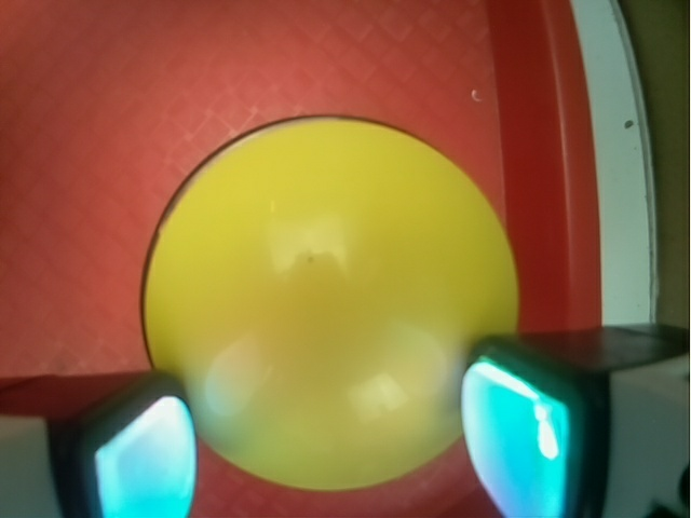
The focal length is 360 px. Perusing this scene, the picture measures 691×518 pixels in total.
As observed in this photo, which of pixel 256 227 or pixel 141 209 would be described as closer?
pixel 256 227

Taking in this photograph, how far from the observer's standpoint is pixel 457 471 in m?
0.107

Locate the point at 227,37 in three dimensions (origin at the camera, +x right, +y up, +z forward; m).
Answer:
(-0.028, 0.062, 0.094)

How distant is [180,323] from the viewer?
63 mm

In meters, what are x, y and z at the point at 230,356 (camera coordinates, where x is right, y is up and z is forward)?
(-0.018, -0.017, 0.065)

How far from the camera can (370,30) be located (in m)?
0.098

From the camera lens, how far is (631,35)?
0.109 metres

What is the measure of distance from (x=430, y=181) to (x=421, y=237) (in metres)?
0.011

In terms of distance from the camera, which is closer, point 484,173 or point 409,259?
point 409,259

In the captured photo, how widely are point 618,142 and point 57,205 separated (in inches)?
6.79

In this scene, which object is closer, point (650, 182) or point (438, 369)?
point (438, 369)

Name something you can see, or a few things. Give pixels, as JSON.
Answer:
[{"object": "yellow button", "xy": [325, 281]}]

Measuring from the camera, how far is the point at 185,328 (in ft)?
0.208

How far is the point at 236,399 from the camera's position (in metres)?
0.065

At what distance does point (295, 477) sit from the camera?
68mm

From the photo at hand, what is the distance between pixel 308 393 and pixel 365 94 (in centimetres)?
8.0

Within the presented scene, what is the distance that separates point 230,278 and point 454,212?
0.143 feet

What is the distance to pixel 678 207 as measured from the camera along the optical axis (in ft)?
0.349
